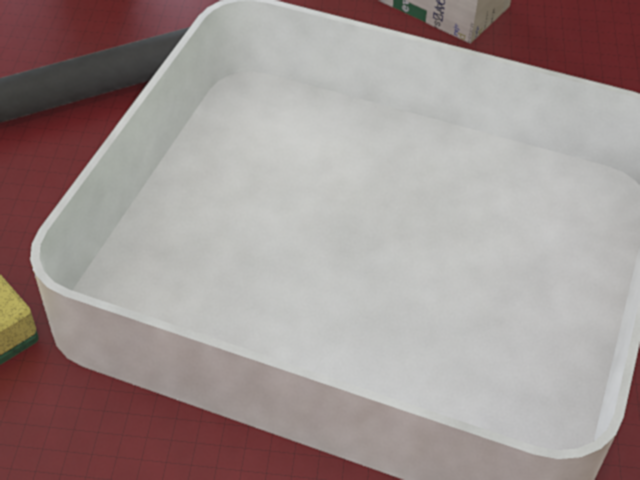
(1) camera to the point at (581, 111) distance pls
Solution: 581 millimeters
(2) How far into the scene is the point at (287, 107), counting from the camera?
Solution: 628 millimeters
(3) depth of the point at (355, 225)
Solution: 568 millimeters
